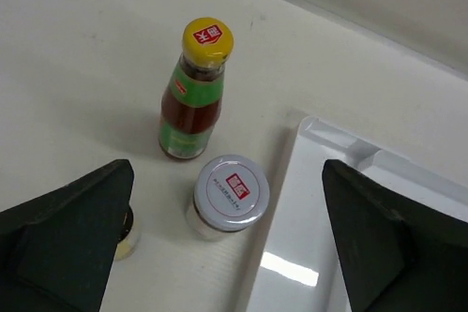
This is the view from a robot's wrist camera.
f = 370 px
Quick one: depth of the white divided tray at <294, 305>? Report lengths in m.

0.362 meters from the camera.

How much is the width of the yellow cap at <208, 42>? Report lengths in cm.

Close to 3.2 centimeters.

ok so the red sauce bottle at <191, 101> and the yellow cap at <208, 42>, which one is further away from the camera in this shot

The red sauce bottle is further away.

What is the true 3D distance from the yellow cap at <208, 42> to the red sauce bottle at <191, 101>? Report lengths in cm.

The distance is about 5.9 centimeters.

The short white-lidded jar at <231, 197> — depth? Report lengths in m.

0.293 meters from the camera.

